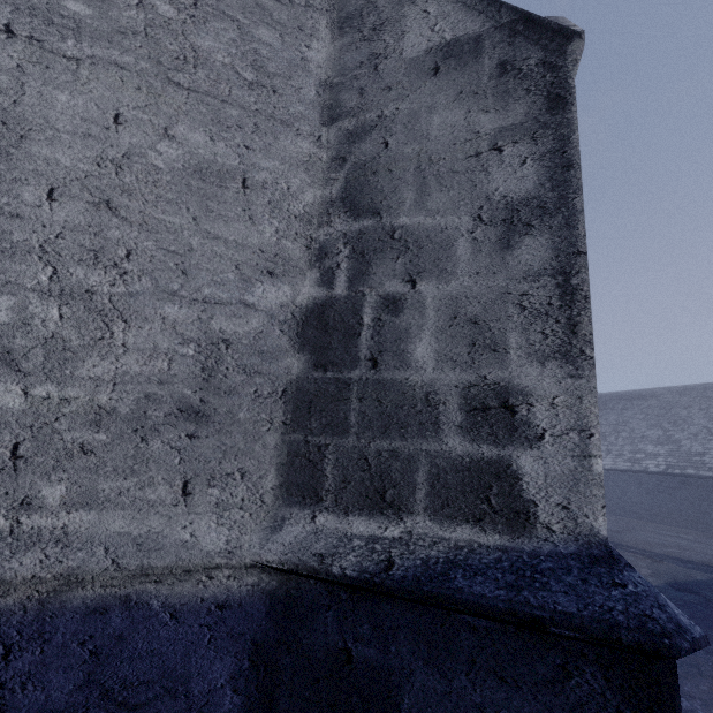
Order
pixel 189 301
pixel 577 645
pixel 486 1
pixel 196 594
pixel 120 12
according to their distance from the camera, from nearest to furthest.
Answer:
pixel 577 645
pixel 196 594
pixel 189 301
pixel 120 12
pixel 486 1

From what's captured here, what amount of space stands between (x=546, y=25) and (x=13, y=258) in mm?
2801

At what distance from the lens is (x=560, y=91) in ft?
6.10

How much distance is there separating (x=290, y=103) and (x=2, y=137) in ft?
4.82

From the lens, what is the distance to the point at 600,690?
117 cm

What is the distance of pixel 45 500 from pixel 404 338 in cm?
166

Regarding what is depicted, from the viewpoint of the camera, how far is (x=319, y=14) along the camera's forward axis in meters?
2.52

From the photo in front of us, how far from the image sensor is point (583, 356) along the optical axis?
1535 millimetres

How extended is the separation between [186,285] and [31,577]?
1303 mm

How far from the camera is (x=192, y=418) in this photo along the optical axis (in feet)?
5.68

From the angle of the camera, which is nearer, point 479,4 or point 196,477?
point 196,477

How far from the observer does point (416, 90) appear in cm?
217

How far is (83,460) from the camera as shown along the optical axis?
153 cm

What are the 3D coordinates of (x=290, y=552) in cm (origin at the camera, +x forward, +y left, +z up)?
(160, 29, -85)

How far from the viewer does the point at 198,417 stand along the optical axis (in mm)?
1742

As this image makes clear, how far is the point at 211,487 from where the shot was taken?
1.71 meters

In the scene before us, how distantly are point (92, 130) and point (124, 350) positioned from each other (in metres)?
1.11

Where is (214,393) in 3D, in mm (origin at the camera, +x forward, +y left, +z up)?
(1792, 692, -181)

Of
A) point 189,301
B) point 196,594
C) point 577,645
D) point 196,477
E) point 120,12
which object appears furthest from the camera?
point 120,12

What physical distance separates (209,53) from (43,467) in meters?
2.33

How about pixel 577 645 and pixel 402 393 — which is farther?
pixel 402 393

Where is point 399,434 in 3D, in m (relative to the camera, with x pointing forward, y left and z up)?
(1.71, -0.20, -0.36)

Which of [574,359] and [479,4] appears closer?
[574,359]
